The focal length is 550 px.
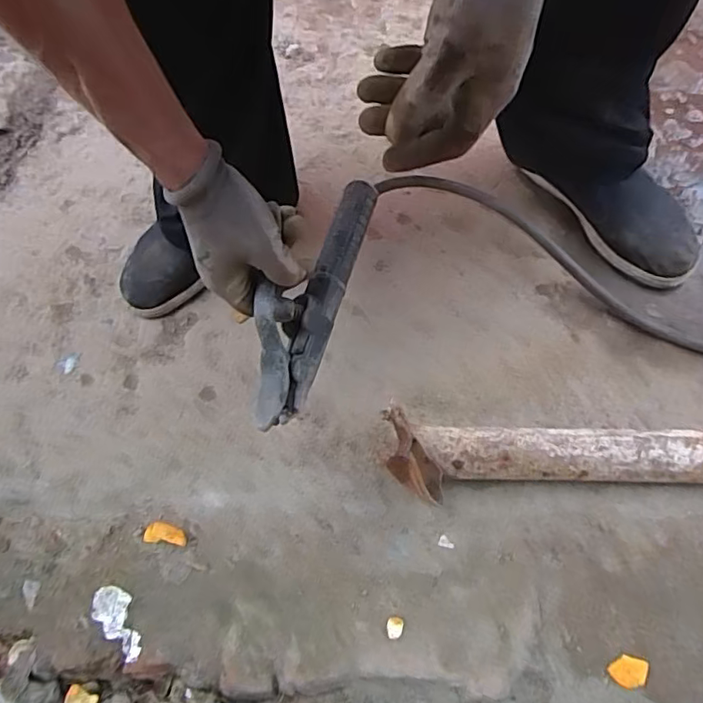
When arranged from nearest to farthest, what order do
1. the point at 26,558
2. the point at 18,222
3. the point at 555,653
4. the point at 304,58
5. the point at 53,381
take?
1. the point at 555,653
2. the point at 26,558
3. the point at 53,381
4. the point at 18,222
5. the point at 304,58

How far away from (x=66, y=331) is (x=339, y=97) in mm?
484

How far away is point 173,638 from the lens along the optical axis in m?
0.503

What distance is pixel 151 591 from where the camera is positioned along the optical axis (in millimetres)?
526

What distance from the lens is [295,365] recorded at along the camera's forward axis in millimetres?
478

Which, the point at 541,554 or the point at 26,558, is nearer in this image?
the point at 541,554

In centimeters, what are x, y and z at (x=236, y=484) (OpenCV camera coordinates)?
(-11.7, 13.5, 56.1)

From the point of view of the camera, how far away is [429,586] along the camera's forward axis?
504 mm

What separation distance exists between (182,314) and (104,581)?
298 millimetres

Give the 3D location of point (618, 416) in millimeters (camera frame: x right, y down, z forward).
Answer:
(271, 66, 557)

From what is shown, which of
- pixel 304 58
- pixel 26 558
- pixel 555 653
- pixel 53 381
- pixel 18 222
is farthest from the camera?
pixel 304 58

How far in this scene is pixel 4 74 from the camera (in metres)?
0.892

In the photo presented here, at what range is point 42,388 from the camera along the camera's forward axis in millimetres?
640

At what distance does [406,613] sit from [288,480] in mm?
167

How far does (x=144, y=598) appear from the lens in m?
0.523

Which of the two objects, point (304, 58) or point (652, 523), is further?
point (304, 58)

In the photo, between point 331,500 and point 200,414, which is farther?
point 200,414

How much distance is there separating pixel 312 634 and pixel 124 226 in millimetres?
548

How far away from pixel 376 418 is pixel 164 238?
0.328 metres

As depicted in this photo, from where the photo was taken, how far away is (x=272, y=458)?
56.8 centimetres

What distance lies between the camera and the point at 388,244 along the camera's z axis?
66.9 centimetres

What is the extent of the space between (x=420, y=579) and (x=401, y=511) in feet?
0.205

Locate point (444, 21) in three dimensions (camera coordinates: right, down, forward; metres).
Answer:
(0.051, -0.181, 0.302)
